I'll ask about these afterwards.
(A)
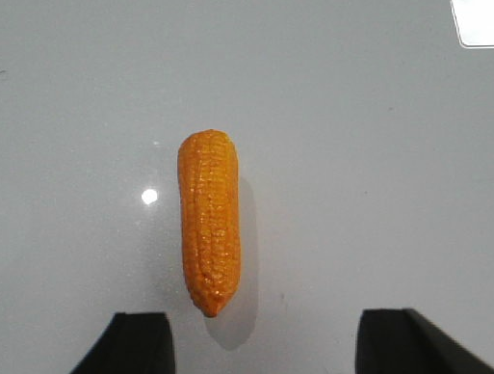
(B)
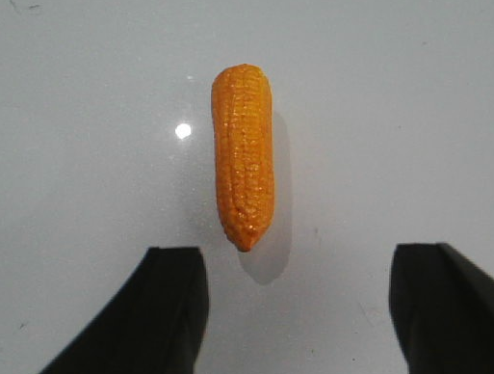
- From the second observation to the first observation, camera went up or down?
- Up.
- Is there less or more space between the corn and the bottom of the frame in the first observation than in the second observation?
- Less.
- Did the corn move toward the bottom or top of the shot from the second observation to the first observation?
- Bottom.
